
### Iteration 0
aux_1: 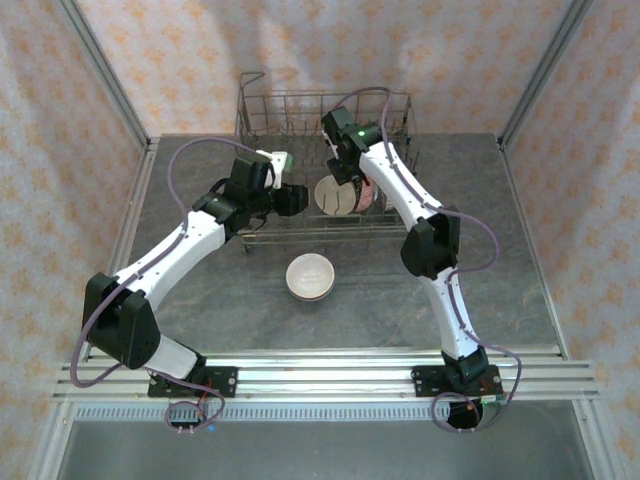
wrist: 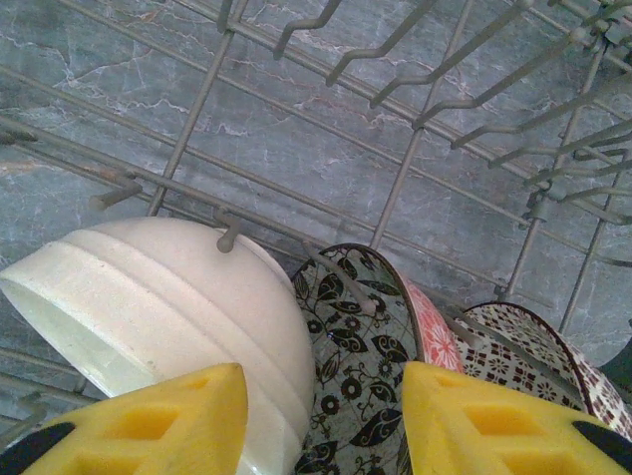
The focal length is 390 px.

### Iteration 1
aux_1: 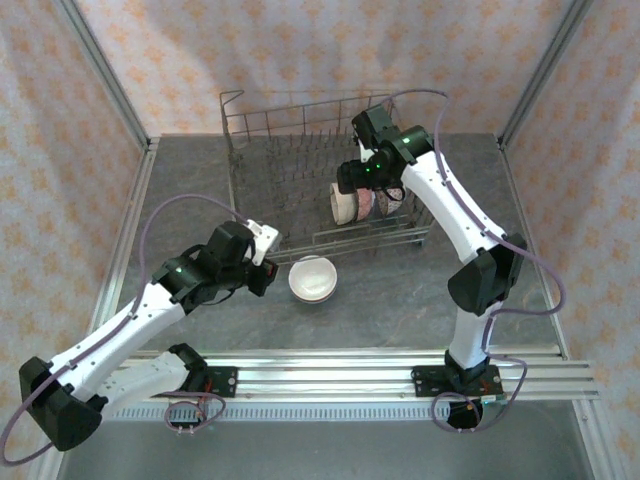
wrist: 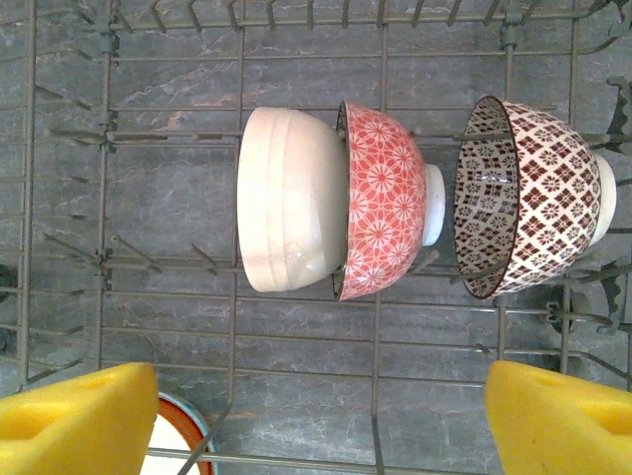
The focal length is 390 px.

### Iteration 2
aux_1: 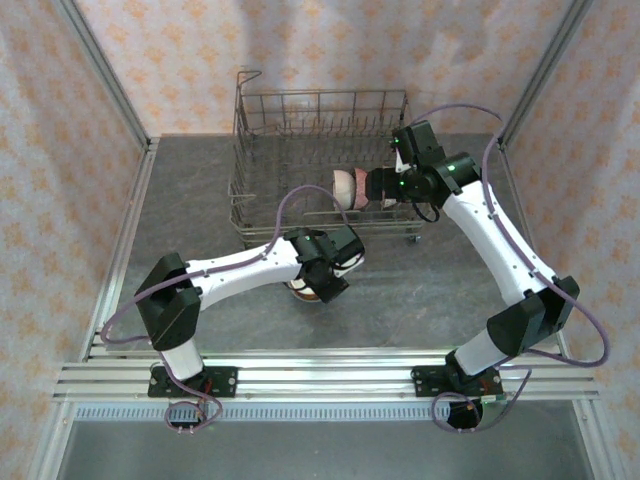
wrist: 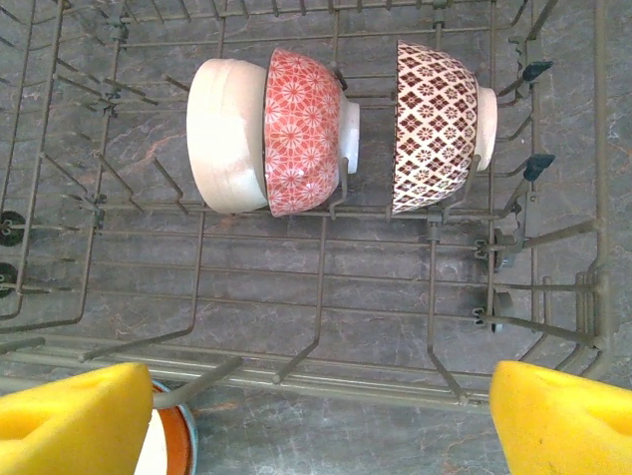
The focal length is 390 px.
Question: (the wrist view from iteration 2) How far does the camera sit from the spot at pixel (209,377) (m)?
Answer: 0.178

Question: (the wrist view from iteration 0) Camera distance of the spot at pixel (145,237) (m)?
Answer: 0.112

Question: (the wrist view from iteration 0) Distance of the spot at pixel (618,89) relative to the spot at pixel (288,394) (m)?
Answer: 0.316

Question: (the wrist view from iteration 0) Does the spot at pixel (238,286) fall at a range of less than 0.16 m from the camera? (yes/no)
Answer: yes

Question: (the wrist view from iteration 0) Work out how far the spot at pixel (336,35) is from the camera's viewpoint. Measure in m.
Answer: 0.236

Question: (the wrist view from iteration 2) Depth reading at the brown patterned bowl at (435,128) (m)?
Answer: 0.213

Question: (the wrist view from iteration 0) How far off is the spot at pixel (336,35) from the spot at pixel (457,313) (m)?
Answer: 0.178

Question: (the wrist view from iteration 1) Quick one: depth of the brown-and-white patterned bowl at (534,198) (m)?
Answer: 0.177

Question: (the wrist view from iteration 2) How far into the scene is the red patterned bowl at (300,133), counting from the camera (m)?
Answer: 0.227

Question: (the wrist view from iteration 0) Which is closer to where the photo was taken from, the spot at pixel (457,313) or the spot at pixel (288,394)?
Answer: spot at pixel (288,394)

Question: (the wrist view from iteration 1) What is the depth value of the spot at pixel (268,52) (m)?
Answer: 0.330

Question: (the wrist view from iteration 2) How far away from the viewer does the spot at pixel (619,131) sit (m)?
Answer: 0.328

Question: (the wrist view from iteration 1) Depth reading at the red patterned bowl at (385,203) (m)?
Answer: 0.182

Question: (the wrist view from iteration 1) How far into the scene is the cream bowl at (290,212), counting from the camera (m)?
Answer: 0.198

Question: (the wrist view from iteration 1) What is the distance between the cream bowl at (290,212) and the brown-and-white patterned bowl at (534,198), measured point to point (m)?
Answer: 0.115

